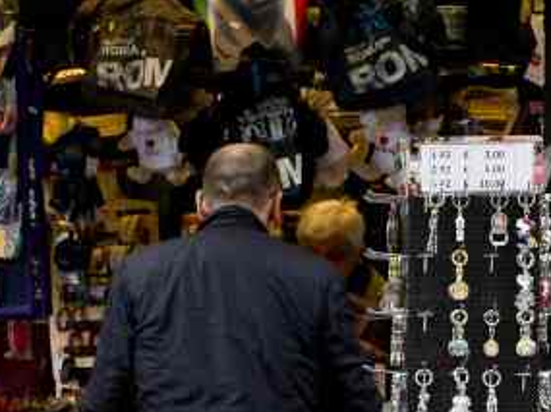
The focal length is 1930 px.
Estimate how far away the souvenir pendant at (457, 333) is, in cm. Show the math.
Endpoints: (457, 308), (459, 359)
Actual size ≈ 11.5 cm
Size in pixels = √((459 - 457)² + (359 - 308)²) = 51 px
Distance from the camera = focal length · actual size / size in pixels = 1930 · 11.5 / 51 = 435.2 cm
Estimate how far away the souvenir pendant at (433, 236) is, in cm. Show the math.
Endpoints: (434, 198), (431, 272)
Actual size ≈ 16.8 cm
Size in pixels = √((434 - 431)² + (272 - 198)²) = 74 px
Distance from the camera = focal length · actual size / size in pixels = 1930 · 16.8 / 74 = 438.2 cm
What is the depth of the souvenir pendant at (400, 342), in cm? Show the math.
Endpoints: (403, 308), (398, 368)
Actual size ≈ 13.7 cm
Size in pixels = √((403 - 398)² + (368 - 308)²) = 60 px
Distance from the camera = focal length · actual size / size in pixels = 1930 · 13.7 / 60 = 440.7 cm
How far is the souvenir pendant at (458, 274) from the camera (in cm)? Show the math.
Endpoints: (458, 247), (458, 301)
Actual size ≈ 12.4 cm
Size in pixels = 301 - 247 = 54 px
Distance from the camera = focal length · actual size / size in pixels = 1930 · 12.4 / 54 = 443.2 cm
